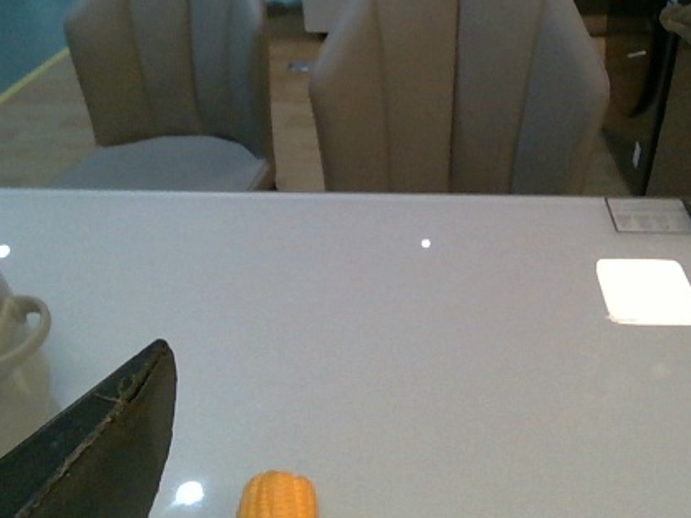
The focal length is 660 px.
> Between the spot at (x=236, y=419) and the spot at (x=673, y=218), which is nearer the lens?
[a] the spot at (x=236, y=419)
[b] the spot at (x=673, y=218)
a
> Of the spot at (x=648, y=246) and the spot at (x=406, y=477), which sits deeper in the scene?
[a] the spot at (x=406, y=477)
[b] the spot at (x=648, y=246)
b
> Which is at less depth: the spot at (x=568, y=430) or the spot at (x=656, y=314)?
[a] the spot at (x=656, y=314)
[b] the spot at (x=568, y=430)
b
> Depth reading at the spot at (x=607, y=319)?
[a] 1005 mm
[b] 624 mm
b
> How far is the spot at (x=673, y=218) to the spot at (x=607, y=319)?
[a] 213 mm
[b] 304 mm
a
